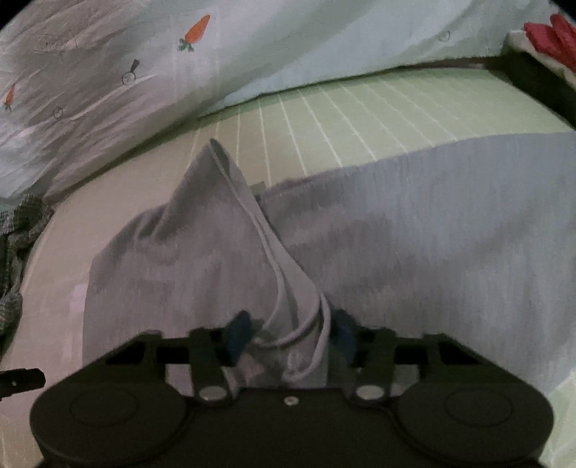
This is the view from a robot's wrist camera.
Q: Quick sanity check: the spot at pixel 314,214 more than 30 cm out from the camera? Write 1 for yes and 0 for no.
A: 0
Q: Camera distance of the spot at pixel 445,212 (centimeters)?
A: 19 cm
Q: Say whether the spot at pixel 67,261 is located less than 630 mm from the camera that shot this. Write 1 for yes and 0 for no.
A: 1
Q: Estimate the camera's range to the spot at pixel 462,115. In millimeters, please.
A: 294 mm
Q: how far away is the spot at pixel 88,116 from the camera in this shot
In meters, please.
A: 0.36 m
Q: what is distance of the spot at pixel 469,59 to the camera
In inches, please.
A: 15 in
